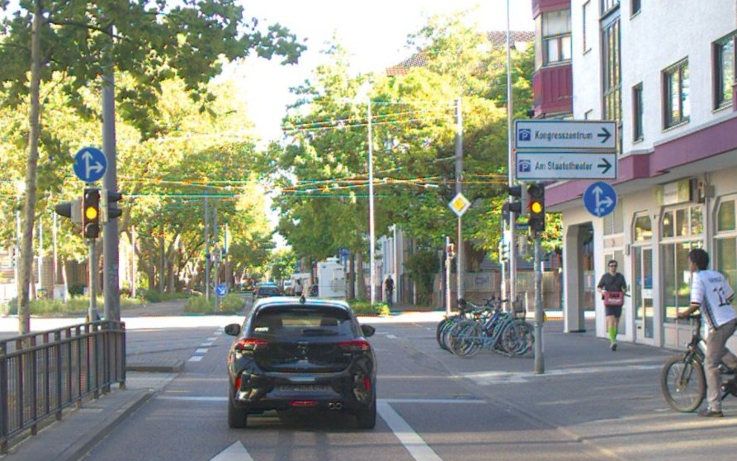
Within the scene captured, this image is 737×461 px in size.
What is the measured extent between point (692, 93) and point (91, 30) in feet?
47.3

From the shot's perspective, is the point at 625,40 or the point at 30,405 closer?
the point at 30,405

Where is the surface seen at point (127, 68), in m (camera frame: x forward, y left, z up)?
(16.44, 2.98, 1.89)

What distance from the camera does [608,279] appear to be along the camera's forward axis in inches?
1139

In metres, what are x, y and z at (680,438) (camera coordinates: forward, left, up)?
(13.72, -3.21, -2.04)

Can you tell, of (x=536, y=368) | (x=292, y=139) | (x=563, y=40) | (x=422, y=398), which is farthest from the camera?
(x=292, y=139)

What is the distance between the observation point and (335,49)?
2708 inches

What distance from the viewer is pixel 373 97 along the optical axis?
67259mm

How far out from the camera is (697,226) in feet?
105

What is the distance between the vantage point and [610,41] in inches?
1331

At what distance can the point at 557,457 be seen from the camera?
502 inches

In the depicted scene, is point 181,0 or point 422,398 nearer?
point 181,0

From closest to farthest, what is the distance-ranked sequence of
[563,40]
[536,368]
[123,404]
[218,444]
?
[218,444] → [123,404] → [536,368] → [563,40]

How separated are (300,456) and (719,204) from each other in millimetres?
15012

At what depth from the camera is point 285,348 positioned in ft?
46.8

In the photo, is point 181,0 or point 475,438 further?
point 181,0

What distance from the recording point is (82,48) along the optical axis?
16475mm

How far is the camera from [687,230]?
31958mm

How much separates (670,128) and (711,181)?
317cm

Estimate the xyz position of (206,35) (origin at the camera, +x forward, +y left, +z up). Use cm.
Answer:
(1691, 204, 234)

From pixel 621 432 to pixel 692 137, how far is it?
965 cm

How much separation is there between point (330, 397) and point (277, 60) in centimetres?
468

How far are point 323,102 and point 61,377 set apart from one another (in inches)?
2160
